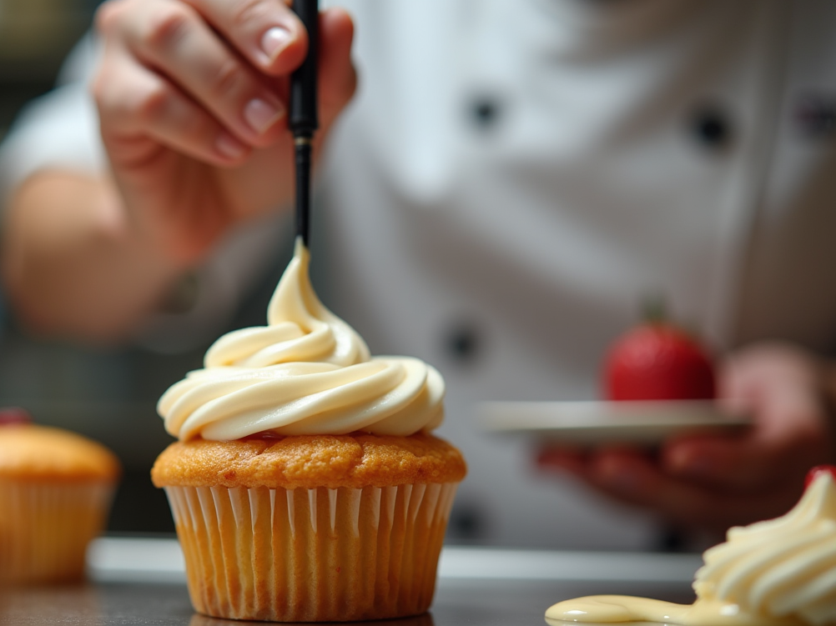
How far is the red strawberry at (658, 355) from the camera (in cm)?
51.8
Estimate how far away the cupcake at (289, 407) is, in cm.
39.0
